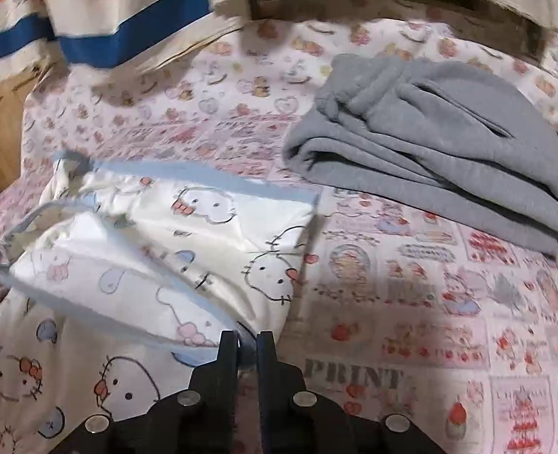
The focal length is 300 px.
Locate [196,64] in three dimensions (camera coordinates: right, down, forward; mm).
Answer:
(-124, -265, 420)

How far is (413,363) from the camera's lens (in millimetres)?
137

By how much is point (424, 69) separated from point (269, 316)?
311 millimetres

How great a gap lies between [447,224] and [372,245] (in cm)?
7.6

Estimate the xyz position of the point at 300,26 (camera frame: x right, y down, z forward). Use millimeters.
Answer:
(38, -287, 358)

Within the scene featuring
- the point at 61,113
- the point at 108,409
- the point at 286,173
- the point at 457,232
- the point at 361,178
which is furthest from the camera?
the point at 61,113

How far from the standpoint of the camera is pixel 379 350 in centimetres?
14.6

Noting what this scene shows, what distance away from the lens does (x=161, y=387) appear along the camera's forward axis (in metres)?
0.119

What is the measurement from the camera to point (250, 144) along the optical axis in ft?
1.146

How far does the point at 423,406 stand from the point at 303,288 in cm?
10.0

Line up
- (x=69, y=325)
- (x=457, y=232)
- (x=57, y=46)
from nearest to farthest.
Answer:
(x=69, y=325)
(x=457, y=232)
(x=57, y=46)

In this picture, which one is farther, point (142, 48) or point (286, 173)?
point (142, 48)

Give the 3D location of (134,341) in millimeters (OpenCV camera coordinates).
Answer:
(-76, 59, 136)

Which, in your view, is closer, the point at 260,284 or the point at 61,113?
the point at 260,284

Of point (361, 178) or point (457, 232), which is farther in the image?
point (361, 178)

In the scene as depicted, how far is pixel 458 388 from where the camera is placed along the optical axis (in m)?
0.122

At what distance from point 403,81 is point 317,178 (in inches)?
5.56

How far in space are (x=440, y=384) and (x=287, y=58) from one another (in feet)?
1.394

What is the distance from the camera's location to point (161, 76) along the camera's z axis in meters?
0.445

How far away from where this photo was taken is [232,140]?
0.366 metres

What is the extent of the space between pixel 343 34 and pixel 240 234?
34.4cm

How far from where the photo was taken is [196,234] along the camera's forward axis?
0.197 metres

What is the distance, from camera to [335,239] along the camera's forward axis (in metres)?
0.215
